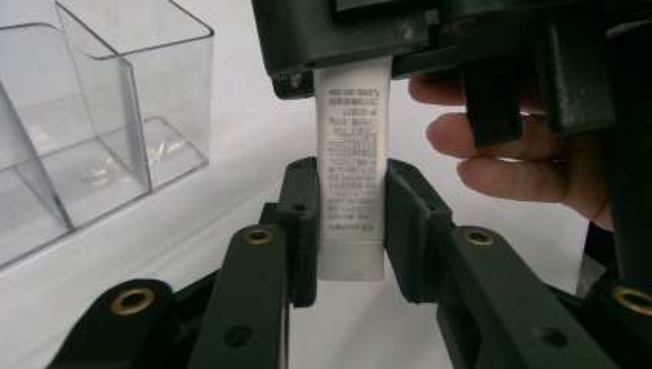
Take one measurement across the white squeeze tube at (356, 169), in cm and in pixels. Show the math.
Physical size ~ 1.9 cm
Endpoints: (319, 169), (385, 169)
Size in pixels = 385 - 319 = 66 px
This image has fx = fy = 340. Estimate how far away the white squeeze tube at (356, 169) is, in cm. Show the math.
Depth = focal length * physical size / size in pixels = 340 * 1.9 / 66 = 9.8 cm
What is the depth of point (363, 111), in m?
0.095
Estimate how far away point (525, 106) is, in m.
0.141
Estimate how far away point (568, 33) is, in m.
0.091
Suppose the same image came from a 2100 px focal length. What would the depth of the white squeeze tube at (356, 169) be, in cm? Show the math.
Depth = focal length * physical size / size in pixels = 2100 * 1.9 / 66 = 60.5 cm
